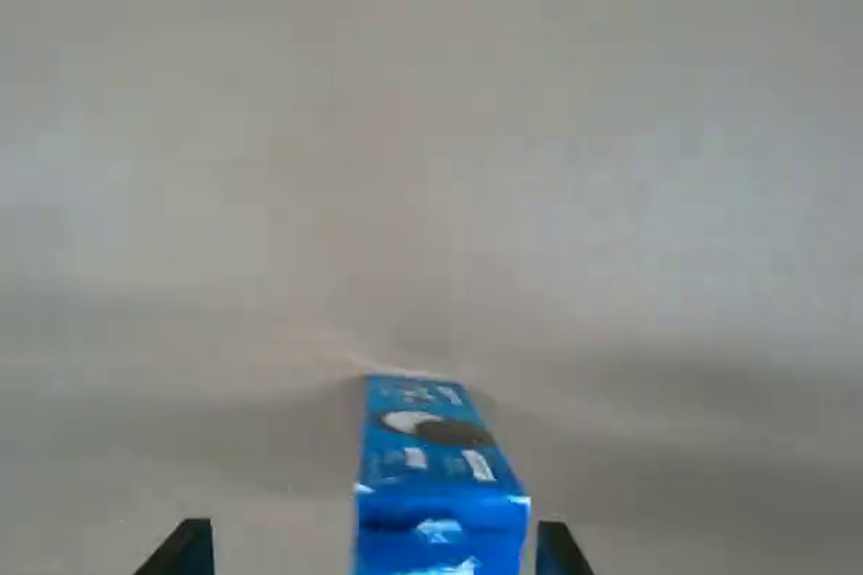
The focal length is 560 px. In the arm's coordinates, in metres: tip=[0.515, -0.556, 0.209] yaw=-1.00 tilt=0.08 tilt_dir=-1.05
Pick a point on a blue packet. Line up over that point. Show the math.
Blue packet: at (441, 502)
Spot straight below the gripper: (377, 485)
Gap right in the picture ≈ 0.021 m
Gap up in the picture ≈ -0.002 m
Picture right, in the arm's axes = (cos(yaw), sin(yaw)) = (cos(-1.00), sin(-1.00)) = (0.540, -0.841)
Picture up, in the arm's axes = (-sin(yaw), cos(yaw)) = (0.841, 0.540)
Move = gap right × picture right + gap up × picture up = 0.021 × (0.540, -0.841) + (-0.002) × (0.841, 0.540) = (0.010, -0.019) m
Goal = tip + move = (0.515, -0.556) + (0.010, -0.019) = (0.525, -0.575) m
Distance to move = √(0.010² + (-0.019)²) = 0.021 m
Already lined up (within 0.02 m)? 0.021 ≥ 0.02, so no
